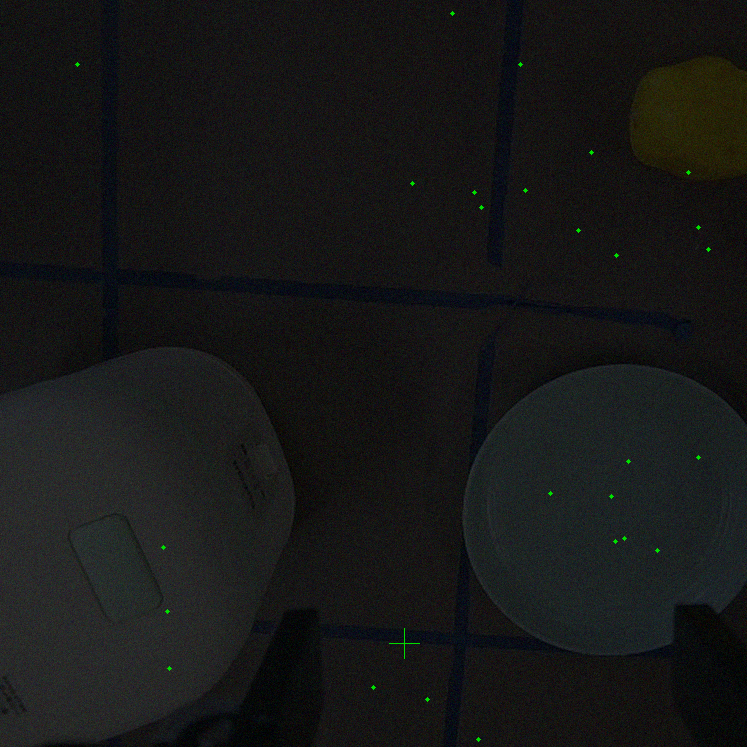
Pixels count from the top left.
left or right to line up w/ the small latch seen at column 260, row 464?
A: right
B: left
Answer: B
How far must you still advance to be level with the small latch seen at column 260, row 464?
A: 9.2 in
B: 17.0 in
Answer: A
